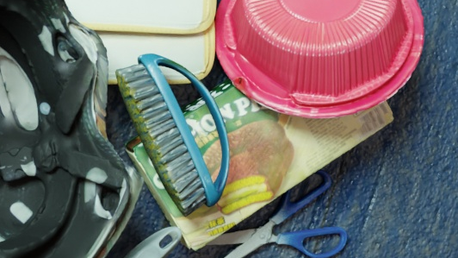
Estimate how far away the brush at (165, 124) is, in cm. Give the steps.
Opposite edges: (147, 53), (216, 204)
Real span across the line of sight ≈ 14.2 cm
Span in pixels = √((216 - 147)² + (204 - 53)²) = 166 px
Focal length ≈ 790 px
Distance = focal length · real span / span in pixels = 790 · 14.2 / 166 = 67.6 cm
